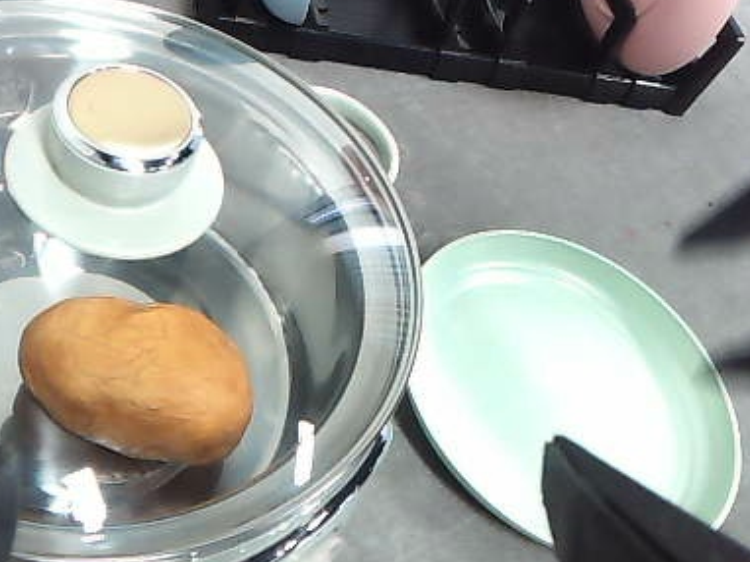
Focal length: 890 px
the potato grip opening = 5.8 cm
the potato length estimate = 8.8 cm
